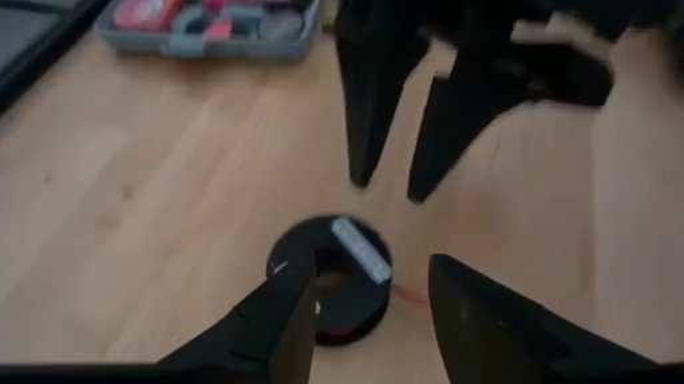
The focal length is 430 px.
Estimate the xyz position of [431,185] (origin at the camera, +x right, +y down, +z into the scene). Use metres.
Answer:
(0.046, -0.003, 0.226)

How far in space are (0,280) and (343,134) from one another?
0.25 m

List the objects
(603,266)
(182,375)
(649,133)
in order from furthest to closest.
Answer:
(649,133) → (603,266) → (182,375)

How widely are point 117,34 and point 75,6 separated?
97mm

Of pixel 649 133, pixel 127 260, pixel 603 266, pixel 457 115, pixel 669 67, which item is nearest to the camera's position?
pixel 457 115

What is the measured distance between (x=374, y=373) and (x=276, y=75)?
0.857 feet

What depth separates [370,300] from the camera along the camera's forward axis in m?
0.22

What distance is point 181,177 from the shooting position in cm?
31.8

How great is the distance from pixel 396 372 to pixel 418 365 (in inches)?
0.48

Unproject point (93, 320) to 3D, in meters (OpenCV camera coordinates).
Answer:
(-0.151, 0.078, 0.256)

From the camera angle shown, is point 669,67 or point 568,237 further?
point 669,67

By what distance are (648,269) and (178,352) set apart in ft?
0.93

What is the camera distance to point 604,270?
0.845ft

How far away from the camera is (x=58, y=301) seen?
0.26 metres

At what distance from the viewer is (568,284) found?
0.25m

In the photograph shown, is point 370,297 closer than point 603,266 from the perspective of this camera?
Yes

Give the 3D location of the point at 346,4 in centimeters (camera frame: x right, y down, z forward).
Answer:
(0.2, -7.8, 18.1)

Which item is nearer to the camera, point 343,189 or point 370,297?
point 370,297

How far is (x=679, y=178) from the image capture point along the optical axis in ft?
0.96

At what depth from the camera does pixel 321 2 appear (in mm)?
419

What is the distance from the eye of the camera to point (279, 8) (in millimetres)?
408

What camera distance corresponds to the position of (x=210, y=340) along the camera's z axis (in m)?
0.06

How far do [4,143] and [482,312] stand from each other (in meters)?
0.41
